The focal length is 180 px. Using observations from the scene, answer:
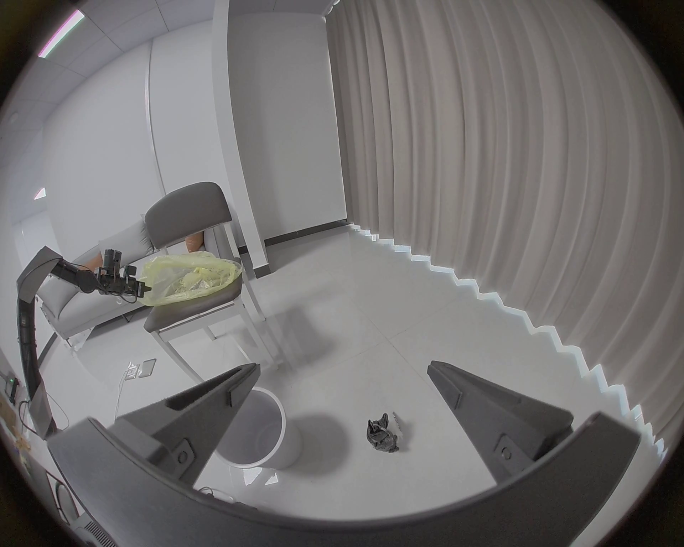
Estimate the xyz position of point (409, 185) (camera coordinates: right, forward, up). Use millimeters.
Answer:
(532, 1317, 701)

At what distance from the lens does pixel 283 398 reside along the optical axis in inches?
24.78

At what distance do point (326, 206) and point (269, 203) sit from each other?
2.220 ft

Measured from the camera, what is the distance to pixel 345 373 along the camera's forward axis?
707 mm

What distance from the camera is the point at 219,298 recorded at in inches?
19.94

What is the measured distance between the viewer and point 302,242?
6.825 feet

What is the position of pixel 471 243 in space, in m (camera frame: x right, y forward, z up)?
(0.779, 0.957, 0.182)

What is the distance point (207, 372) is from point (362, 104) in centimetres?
226.8

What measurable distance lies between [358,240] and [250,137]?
1.596 m

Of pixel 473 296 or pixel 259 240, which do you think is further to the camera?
pixel 259 240

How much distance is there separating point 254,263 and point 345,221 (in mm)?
1380

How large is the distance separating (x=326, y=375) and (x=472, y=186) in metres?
1.191

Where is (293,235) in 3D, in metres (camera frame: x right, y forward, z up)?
(-0.584, 2.185, 0.466)

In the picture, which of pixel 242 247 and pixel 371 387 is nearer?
pixel 371 387

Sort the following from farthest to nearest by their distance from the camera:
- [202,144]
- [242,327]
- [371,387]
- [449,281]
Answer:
[202,144] > [449,281] > [242,327] > [371,387]

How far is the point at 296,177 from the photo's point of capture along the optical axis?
1.903 meters

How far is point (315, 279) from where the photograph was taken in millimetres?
1366

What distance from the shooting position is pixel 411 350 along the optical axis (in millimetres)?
756

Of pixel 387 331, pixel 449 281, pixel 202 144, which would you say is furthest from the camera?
pixel 202 144

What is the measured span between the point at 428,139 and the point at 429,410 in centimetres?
146.6

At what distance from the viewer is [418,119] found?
93.3 cm

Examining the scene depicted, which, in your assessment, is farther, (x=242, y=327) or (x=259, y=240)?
(x=259, y=240)

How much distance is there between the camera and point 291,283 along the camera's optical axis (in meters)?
1.349
